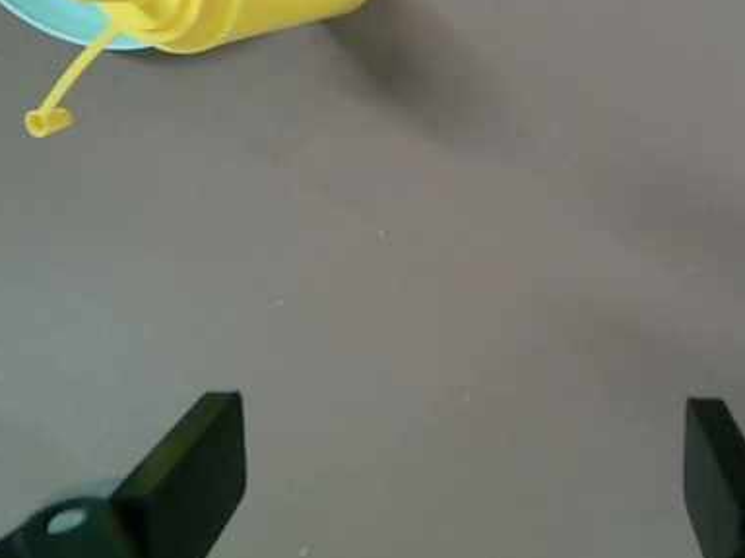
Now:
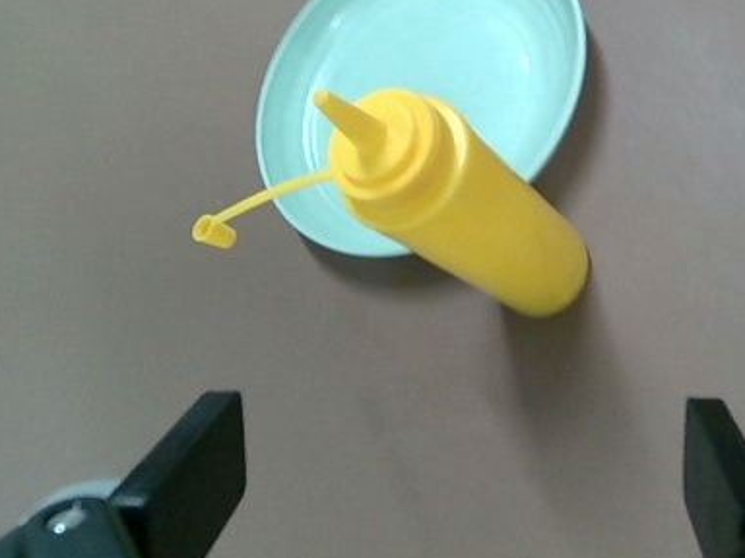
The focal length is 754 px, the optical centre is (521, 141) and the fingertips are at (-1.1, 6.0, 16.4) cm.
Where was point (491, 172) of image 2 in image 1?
out of view
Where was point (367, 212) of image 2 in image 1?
[178, 45]
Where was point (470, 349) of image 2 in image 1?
[315, 62]
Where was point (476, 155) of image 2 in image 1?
out of view
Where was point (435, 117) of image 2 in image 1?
out of view
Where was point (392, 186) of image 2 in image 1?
[187, 19]
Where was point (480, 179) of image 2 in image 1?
out of view
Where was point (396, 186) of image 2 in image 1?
[191, 18]
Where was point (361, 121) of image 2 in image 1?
out of view
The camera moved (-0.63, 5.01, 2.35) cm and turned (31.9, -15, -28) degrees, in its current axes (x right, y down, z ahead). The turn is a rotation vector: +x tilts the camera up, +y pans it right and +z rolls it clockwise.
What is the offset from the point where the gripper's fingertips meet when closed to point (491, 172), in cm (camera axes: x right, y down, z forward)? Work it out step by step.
Match in image 1: out of view, so can't triangulate
Estimated depth ≈ 25.1 cm
Right of the camera = (x − centre x) × depth / focal length = (491 − 521) × 25.1 / 754 = -1.0 cm
Down from the camera = (y − centre y) × depth / focal length = (172 − 141) × 25.1 / 754 = 1.0 cm
Offset = (right, down, depth) − fingertips = (-1.0, 1.0, 25.1) − (-1.1, 6.0, 16.4) = (0.1, -5.0, 8.7) cm
Between the fingers? no
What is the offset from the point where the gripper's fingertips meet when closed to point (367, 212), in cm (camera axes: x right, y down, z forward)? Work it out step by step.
Match in image 1: (178, 45)
Lens distortion: small
Corrected for the turn = (178, 45) rotated by (-31.9, 15, 28) degrees = (364, 357)
Shift in y = 357 − 212 = 145 px
Pixels from centre = 357 − 141 = 216 px
Depth = (focal length × move down − pixels from centre × move ahead) / shift = (754 × 5.01 − 216 × 2.35) / 145 = (3777.54 − 507.6) / 145 = 3269.94 / 145 = 22.6 cm
Right of the camera = (x − centre x) × depth / focal length = (367 − 521) × 22.6 / 754 = -4.6 cm
Down from the camera = (y − centre y) × depth / focal length = (212 − 141) × 22.6 / 754 = 2.1 cm
Offset = (right, down, depth) − fingertips = (-4.6, 2.1, 22.6) − (-1.1, 6.0, 16.4) = (-3.5, -3.9, 6.2) cm
Between the fingers? no
